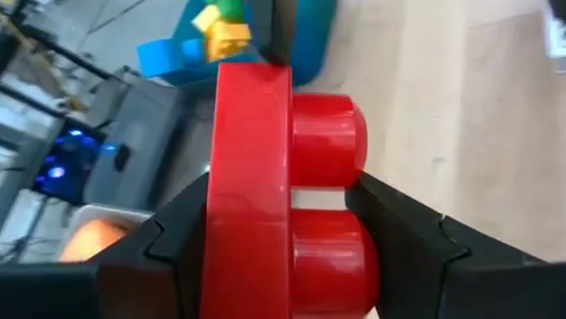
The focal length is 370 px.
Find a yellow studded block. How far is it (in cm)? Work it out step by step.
Position in the image: (207, 18)
Opposite edges: (200, 30), (218, 10)
Span in the image = √((218 − 200)² + (30 − 10)²) = 27 px
True span ≈ 2.9 cm
Depth = focal length × true span / span in the image = 370 × 2.9 / 27 = 39.7 cm
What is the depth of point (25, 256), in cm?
238.1
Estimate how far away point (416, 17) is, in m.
0.285
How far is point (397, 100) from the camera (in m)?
0.262
